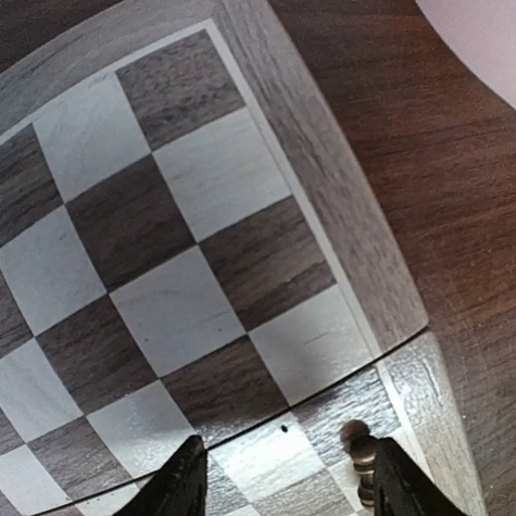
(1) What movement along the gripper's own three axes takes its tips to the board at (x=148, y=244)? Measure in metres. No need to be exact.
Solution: Left: 0.04 m, up: 0.05 m, forward: 0.03 m.
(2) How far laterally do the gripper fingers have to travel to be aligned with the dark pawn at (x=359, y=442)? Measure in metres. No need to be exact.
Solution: Right: 0.02 m.
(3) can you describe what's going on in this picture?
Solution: a folding chessboard lies on a dark wooden surface, seen from above. two black gripper fingers reach in from the bottom edge, with a shiny brown chess piece by the right one. part of something pale and rounded shows in the top right corner.
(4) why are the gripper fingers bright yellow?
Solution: they're not, they're black
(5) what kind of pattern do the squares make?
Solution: they make a checkered pattern of alternating light and dark squares.
